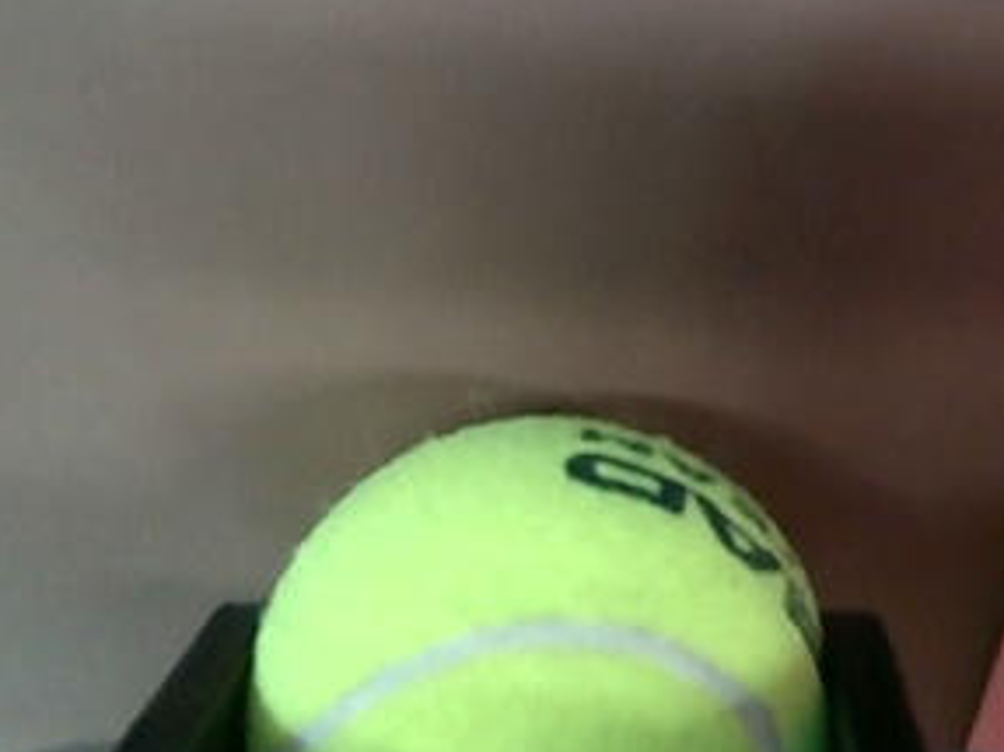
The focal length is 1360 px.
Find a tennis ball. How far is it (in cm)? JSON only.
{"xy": [540, 711], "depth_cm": 12.3}
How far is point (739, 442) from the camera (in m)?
0.172
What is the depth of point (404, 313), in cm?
15.8
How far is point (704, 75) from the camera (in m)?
0.154
